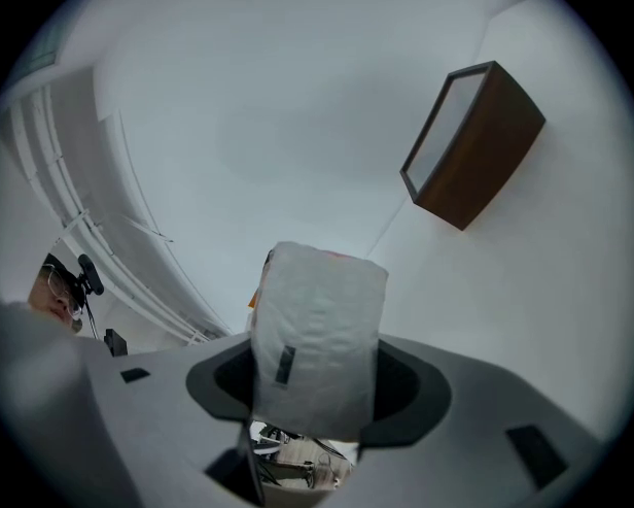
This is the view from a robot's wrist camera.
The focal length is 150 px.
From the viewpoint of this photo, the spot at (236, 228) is 70 centimetres away.
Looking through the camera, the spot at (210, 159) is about 46 centimetres away.
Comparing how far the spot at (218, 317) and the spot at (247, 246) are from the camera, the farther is the spot at (218, 317).
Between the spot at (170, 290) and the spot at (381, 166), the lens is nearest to the spot at (381, 166).
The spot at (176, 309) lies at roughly 297 centimetres from the camera.
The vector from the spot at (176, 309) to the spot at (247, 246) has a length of 409 centimetres.
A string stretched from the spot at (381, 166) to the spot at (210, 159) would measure 60 centimetres.
